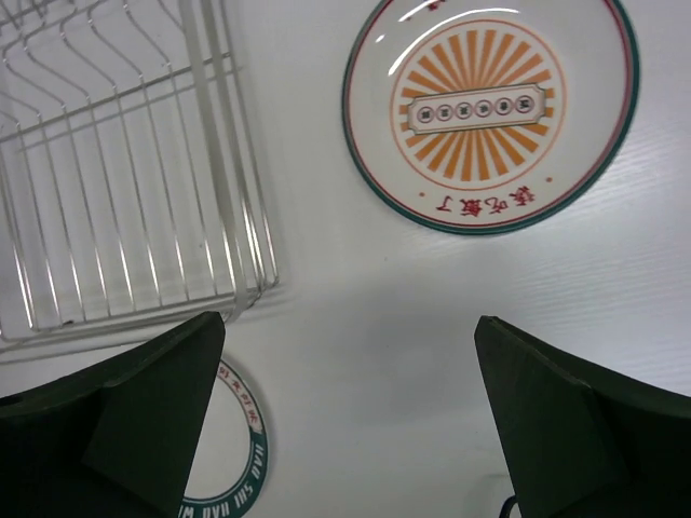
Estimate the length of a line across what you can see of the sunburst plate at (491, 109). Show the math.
Physical span ~ 20.6 cm
Opposite edges: (343, 116), (631, 116)
Apparent span = 631 - 343 = 288 px
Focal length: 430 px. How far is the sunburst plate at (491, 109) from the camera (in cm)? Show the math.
Distance from the camera = focal length * physical span / apparent span = 430 * 20.6 / 288 = 30.8 cm
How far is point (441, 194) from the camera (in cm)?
32.5
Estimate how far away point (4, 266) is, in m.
0.45
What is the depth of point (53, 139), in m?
0.42
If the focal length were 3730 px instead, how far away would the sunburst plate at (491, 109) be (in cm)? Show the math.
Distance from the camera = focal length * physical span / apparent span = 3730 * 20.6 / 288 = 266.8 cm
